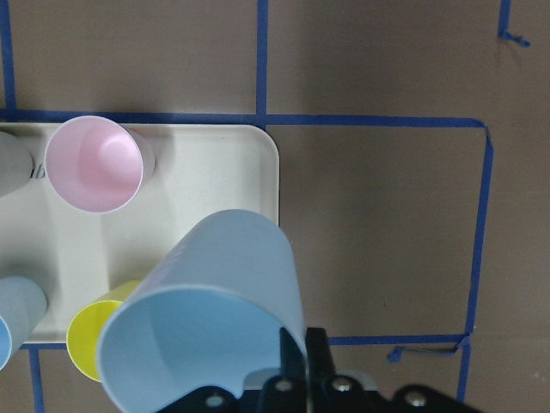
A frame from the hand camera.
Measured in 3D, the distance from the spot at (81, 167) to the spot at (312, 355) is 11.7 in.
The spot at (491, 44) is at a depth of 15.6 in.
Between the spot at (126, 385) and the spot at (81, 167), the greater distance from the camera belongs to the spot at (81, 167).
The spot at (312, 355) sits 5.3 in from the camera.
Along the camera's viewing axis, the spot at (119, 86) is 15.0 in out.
